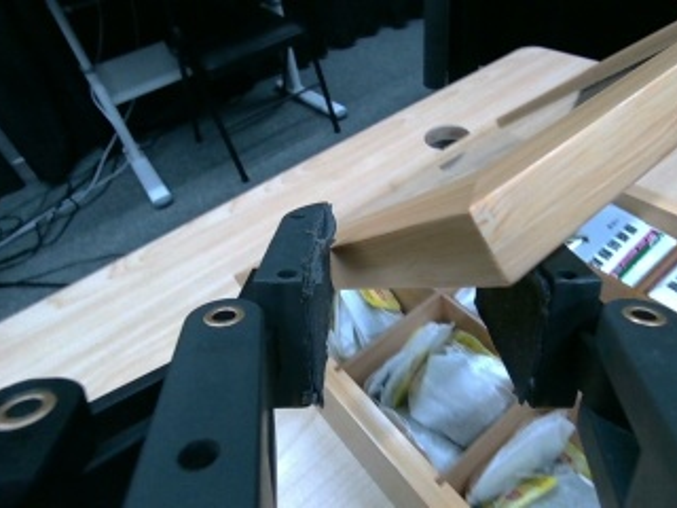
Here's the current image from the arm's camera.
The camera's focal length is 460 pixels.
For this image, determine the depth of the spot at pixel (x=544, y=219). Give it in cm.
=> 7.5
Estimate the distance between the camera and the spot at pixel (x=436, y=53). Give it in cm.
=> 149.1
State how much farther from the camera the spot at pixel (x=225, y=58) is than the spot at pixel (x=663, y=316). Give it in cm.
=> 144.0
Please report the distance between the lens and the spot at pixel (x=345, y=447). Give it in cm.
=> 26.8
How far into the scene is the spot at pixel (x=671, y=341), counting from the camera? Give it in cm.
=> 6.4
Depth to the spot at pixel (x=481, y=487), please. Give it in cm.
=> 18.6
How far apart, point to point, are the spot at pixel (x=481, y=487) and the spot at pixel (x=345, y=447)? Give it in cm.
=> 10.0
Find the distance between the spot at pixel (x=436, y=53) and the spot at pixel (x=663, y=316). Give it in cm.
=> 159.4
